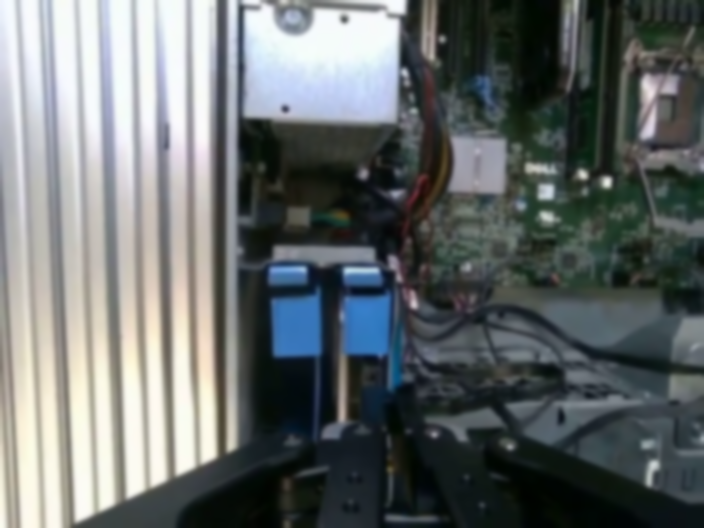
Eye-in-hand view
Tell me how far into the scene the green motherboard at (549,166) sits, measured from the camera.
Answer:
about 13.1 inches
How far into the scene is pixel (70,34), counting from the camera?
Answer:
about 12.0 inches
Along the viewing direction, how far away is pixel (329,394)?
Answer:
about 8.3 inches
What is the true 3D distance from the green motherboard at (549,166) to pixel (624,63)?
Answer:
about 3.8 inches
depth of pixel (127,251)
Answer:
about 12.5 inches
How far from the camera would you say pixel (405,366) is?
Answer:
about 12.7 inches
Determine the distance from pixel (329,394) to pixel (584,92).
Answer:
about 11.2 inches
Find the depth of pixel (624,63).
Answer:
about 13.0 inches
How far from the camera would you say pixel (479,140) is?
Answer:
about 12.5 inches
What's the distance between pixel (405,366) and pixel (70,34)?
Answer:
about 13.3 inches
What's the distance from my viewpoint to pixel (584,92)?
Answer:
about 12.5 inches
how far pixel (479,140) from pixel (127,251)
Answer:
about 10.6 inches
